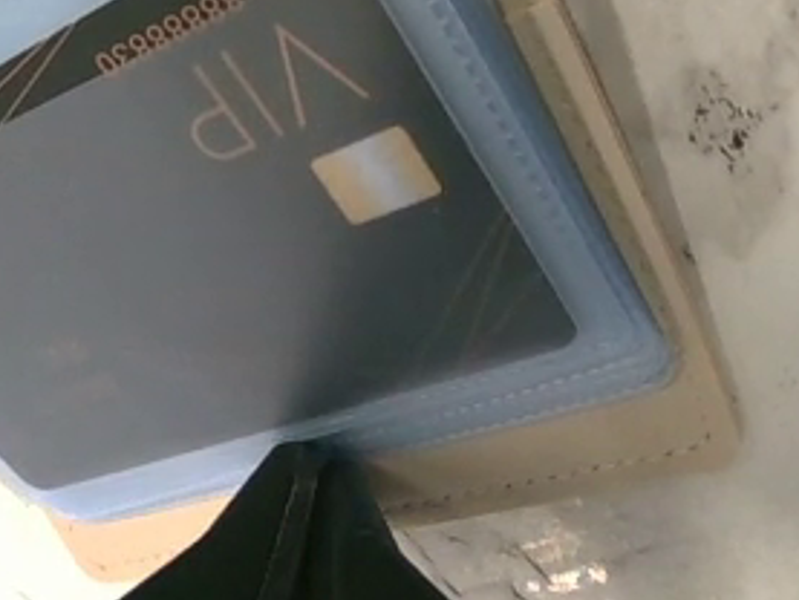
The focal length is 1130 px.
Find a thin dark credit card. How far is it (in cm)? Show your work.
Pixel: (209, 220)
Endpoints: (35, 47), (262, 432)
Size in pixels = √((262 − 35)² + (432 − 47)²) = 447 px
Actual size ≈ 5.3 cm
Depth = focal length × actual size / size in pixels = 1130 × 5.3 / 447 = 13.4 cm
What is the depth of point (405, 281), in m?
0.123
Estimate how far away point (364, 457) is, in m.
0.143
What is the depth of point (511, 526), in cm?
14.8
